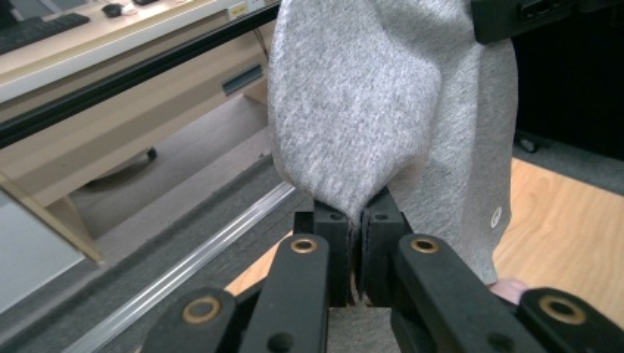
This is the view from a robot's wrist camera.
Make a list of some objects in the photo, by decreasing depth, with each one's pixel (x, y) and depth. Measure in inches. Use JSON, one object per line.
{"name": "black keyboard", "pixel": [28, 31], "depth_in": 42.3}
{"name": "wooden desk", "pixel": [49, 165], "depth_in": 41.0}
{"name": "wooden desk", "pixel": [567, 234], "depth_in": 16.6}

